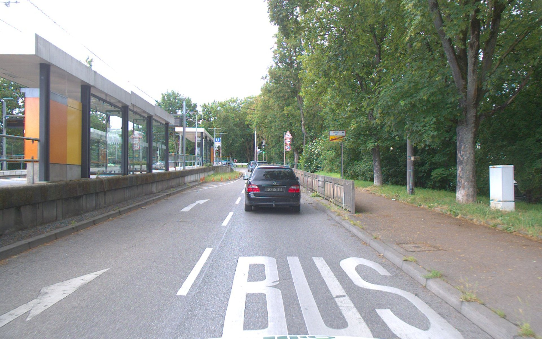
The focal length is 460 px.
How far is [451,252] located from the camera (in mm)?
7353

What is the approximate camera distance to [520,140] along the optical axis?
16056 mm

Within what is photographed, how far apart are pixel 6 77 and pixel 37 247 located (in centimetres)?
504

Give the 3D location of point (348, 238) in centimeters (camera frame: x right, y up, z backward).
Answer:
(156, -144, -967)

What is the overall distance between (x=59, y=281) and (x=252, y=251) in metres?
3.25

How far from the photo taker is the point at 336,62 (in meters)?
13.8

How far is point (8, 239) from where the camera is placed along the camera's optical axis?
7.79 m

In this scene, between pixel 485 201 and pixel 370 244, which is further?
pixel 485 201

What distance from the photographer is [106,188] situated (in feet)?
42.4

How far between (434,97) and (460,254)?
6059 millimetres

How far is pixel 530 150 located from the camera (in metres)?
15.1

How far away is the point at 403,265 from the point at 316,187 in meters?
14.8

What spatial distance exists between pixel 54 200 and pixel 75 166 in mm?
2003

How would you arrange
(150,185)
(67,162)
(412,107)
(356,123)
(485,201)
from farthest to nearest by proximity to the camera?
1. (356,123)
2. (150,185)
3. (412,107)
4. (485,201)
5. (67,162)

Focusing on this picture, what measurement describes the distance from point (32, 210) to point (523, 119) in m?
17.5

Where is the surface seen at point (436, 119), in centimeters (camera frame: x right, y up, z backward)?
(529, 149, -1499)

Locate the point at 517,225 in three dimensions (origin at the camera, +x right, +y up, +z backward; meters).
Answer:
(4.88, -1.13, -9.18)

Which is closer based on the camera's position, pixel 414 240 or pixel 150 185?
pixel 414 240

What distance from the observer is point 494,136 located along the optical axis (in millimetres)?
16554

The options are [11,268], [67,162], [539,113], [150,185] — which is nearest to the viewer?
[11,268]

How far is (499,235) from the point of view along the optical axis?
868 centimetres

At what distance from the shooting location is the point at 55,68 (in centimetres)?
1007

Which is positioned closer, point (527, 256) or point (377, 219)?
point (527, 256)
